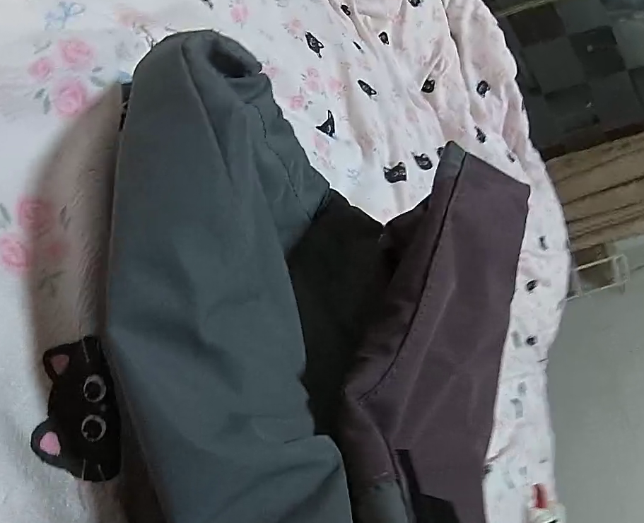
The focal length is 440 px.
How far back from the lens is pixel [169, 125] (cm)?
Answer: Depth: 9.3cm.
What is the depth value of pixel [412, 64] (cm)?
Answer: That's 69.0cm.
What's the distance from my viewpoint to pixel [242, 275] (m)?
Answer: Close to 0.092m.
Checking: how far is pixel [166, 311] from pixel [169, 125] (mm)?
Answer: Just about 43mm.
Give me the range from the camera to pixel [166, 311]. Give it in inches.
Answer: 3.2in or so.
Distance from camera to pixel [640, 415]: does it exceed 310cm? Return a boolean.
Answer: False
